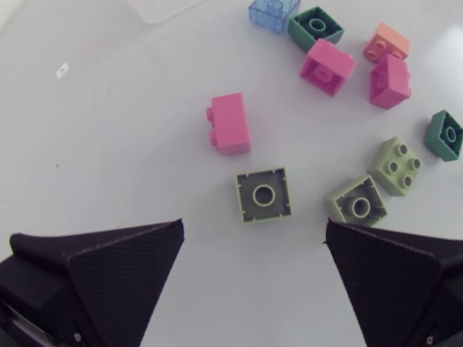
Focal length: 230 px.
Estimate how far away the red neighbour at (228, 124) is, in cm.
13.4
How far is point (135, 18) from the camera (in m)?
0.176
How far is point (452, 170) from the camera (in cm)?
16.0
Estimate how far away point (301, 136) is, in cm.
16.3
